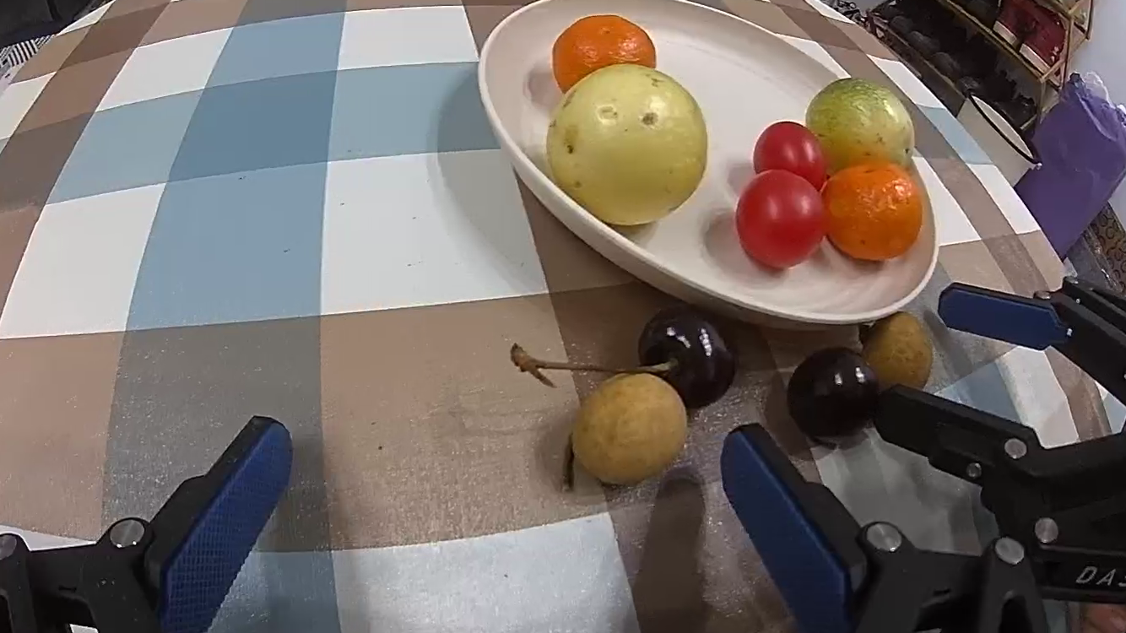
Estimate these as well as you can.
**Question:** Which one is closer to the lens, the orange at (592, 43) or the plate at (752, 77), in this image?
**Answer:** the orange

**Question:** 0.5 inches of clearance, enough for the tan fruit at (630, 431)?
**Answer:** no

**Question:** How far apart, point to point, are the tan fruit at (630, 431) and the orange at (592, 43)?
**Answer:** roughly 6 inches

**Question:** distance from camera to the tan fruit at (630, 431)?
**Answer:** roughly 5 inches

